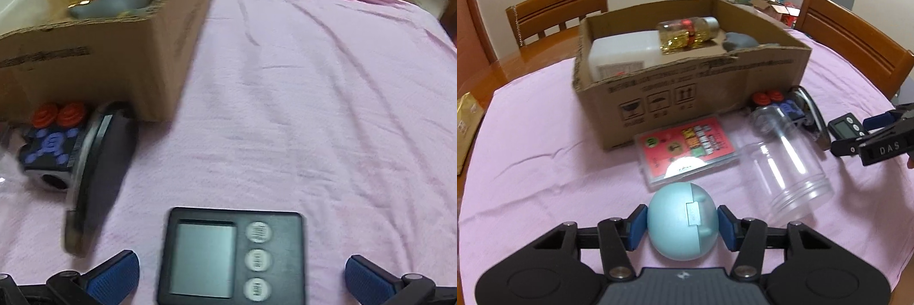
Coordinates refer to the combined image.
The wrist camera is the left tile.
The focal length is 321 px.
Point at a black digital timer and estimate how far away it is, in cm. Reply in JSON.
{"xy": [230, 261], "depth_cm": 14.4}
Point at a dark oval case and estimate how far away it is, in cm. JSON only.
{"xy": [100, 184], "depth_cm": 15.0}
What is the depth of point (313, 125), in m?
0.20
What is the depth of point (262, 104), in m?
0.20
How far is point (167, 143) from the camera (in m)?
0.19
